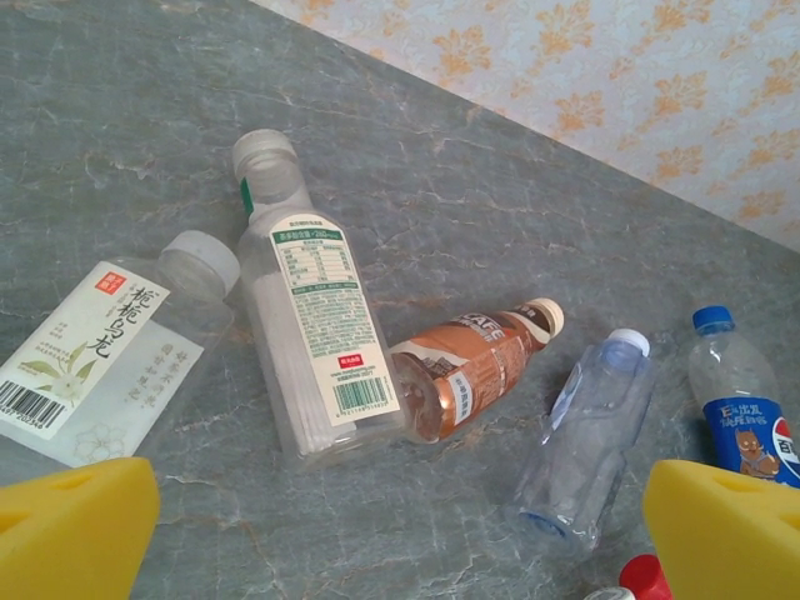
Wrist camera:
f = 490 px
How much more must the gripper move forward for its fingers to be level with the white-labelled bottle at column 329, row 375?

Roughly 124 millimetres ahead of the tips.

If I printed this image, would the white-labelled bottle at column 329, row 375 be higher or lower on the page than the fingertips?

In the image, the white-labelled bottle at column 329, row 375 appears higher than the fingertips.

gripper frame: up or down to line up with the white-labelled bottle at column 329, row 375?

Go down.

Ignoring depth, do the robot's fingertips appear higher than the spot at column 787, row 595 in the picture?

Yes.

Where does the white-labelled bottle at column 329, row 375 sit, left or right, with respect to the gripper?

I'm going with left.

